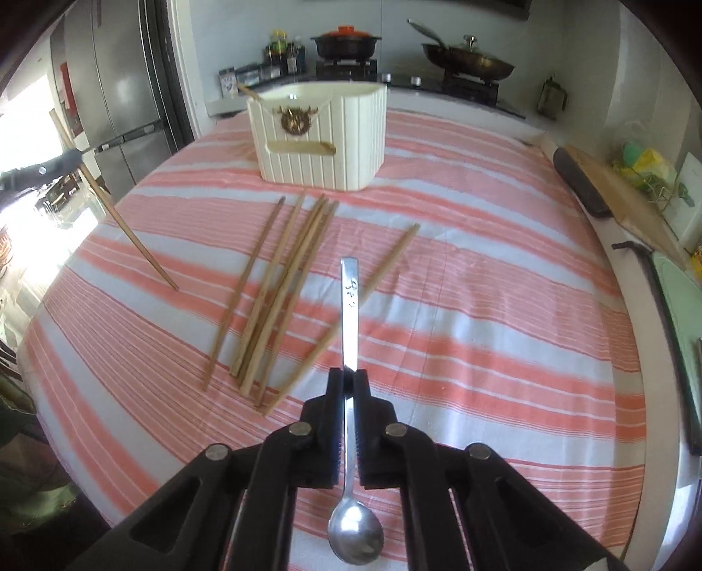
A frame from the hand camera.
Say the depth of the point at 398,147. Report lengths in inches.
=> 16.0 in
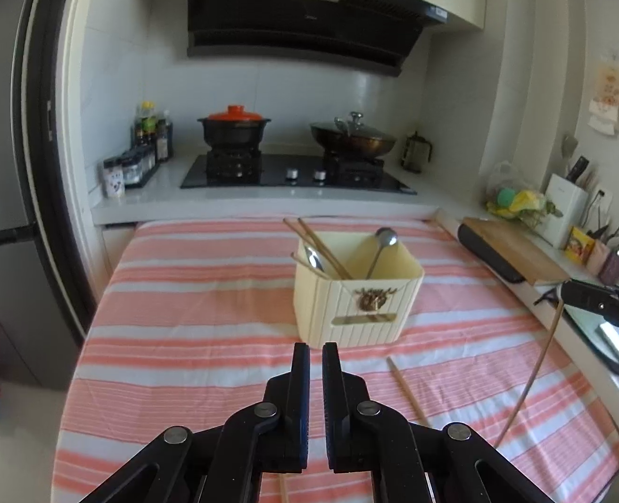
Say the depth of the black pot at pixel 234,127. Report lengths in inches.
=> 33.3 in
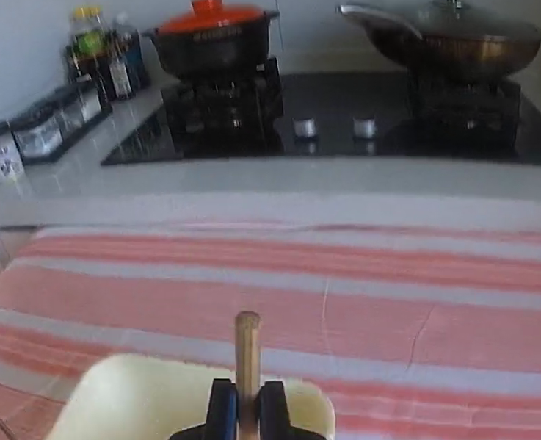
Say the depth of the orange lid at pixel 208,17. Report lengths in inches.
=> 28.5 in
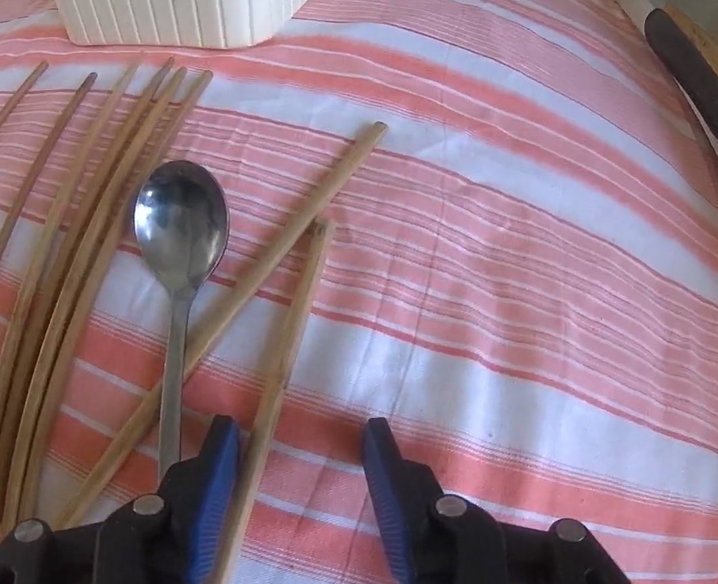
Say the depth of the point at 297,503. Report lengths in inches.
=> 4.4 in
